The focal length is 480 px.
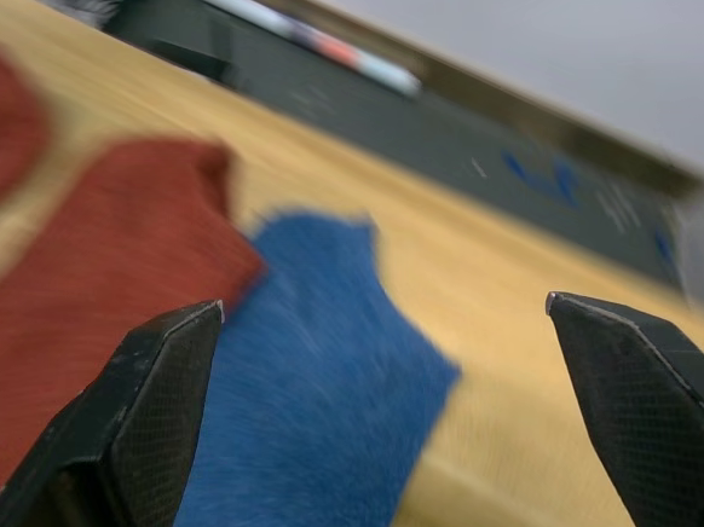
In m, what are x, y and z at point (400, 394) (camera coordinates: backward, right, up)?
(-0.172, 0.018, -0.048)

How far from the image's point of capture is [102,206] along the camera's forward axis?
19.5cm

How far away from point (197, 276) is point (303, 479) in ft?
0.28

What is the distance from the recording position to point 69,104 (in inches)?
8.70

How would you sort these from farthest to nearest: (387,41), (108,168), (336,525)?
1. (387,41)
2. (108,168)
3. (336,525)

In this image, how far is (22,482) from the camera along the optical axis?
54 millimetres

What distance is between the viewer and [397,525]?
15.5cm

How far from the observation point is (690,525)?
63mm

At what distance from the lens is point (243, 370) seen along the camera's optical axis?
16.9cm

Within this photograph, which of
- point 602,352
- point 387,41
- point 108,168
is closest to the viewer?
point 602,352

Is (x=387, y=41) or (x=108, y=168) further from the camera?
(x=387, y=41)

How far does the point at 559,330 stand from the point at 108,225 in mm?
172

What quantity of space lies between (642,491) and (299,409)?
113 millimetres

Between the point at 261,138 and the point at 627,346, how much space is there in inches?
7.23

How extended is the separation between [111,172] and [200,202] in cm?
4.4

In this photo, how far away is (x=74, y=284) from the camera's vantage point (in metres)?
0.18

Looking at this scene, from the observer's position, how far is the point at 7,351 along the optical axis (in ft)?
0.54

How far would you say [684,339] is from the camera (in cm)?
7.3

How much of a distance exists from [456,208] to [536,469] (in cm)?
11.0

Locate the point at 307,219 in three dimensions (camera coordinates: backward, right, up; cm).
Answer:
(-20.1, -1.9, 1.9)

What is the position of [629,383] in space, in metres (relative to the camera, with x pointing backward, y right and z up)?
(-0.076, 0.045, -0.019)

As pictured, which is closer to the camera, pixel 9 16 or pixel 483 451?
pixel 483 451
